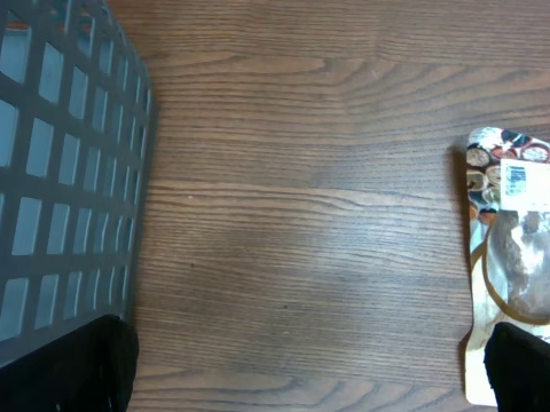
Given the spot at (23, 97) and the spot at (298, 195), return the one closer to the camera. the spot at (23, 97)
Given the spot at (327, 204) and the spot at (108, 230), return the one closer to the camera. the spot at (108, 230)
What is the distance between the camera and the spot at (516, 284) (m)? Around 0.295 m.
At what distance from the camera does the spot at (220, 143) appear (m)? That's 0.348 m.
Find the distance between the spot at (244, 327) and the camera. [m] Roughly 0.327 m.
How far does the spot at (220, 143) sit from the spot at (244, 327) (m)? 0.167 m or so.
